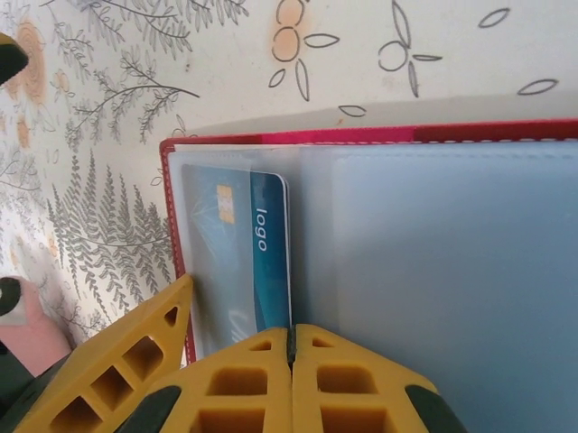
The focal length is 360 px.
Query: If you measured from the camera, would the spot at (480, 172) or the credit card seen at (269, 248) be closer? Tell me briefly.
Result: The spot at (480, 172) is closest.
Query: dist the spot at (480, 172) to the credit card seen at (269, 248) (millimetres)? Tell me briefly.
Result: About 58 millimetres apart.
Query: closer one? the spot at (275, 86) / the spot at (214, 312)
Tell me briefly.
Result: The spot at (275, 86), it seems.
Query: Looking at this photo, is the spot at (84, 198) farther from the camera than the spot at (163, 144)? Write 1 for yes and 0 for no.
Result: 1
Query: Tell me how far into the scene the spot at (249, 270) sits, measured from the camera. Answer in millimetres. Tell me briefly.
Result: Its depth is about 112 millimetres.
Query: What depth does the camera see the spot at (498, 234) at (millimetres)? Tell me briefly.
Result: 68 millimetres from the camera.
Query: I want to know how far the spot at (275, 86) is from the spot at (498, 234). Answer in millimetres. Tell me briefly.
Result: Roughly 69 millimetres in a straight line.
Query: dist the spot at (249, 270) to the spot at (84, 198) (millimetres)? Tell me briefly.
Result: About 140 millimetres.
